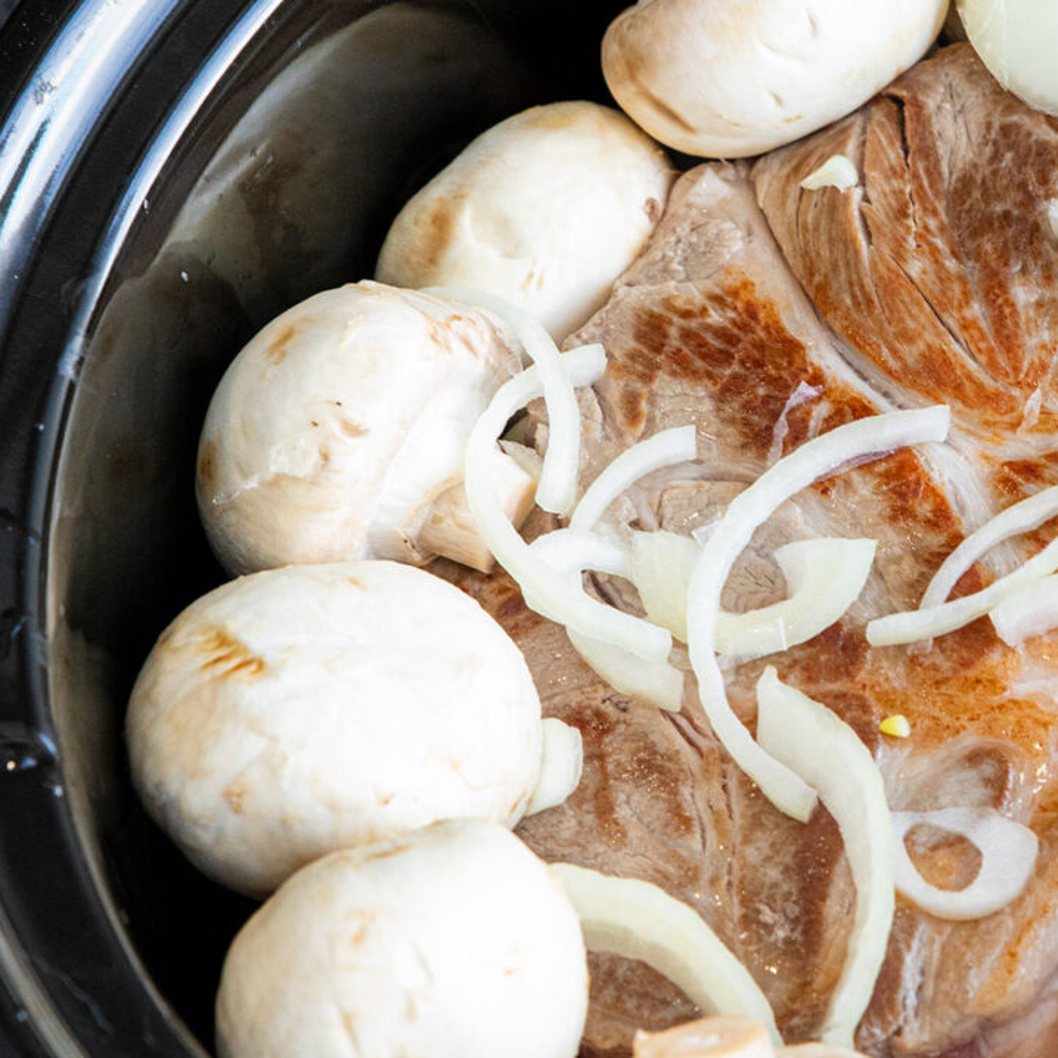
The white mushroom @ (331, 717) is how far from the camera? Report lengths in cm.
approx. 41.6 cm

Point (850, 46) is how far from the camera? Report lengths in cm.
approx. 47.7 cm

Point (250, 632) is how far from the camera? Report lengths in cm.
approx. 42.5 cm

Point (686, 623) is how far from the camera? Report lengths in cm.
approx. 45.1 cm

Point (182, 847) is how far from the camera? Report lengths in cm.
approx. 42.2 cm

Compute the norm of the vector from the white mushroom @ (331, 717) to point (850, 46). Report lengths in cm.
approx. 13.3 cm

